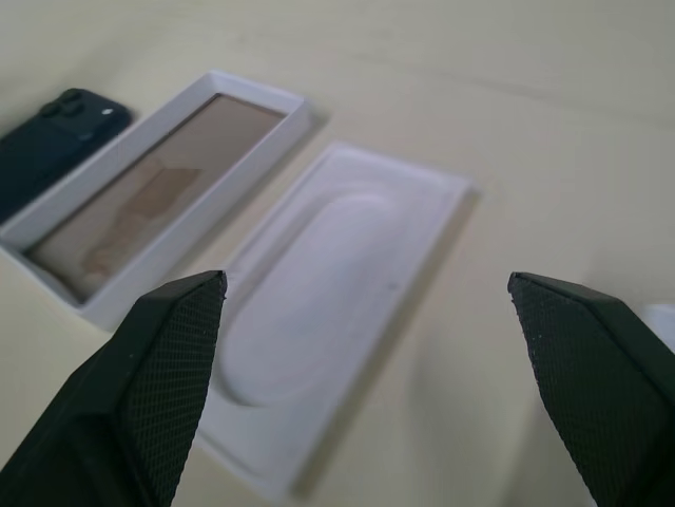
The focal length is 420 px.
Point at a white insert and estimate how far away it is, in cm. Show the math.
Position in the image: (322, 275)
Edge pixels: (212, 453), (388, 158)
Size in the image = √((388 - 212)² + (453 - 158)²) = 344 px
Actual size ≈ 16.3 cm
Depth = focal length × actual size / size in the image = 420 × 16.3 / 344 = 19.9 cm
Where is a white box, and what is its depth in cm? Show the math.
Position in the image: (32, 224)
Edge pixels: (45, 289), (252, 81)
Size in the image = √((252 - 45)² + (289 - 81)²) = 293 px
Actual size ≈ 18.1 cm
Depth = focal length × actual size / size in the image = 420 × 18.1 / 293 = 25.9 cm
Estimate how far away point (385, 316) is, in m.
0.172
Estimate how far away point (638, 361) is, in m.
0.062
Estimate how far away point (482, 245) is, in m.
0.183
